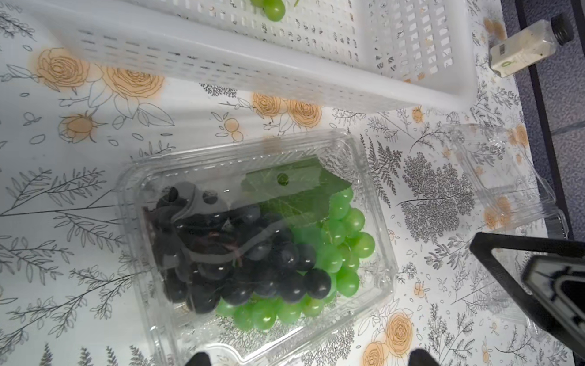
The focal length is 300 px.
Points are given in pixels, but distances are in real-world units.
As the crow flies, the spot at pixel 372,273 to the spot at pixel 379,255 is 0.8 in.
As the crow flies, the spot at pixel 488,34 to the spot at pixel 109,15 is 24.4 in.
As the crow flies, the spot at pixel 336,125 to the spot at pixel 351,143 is 1.0 in.
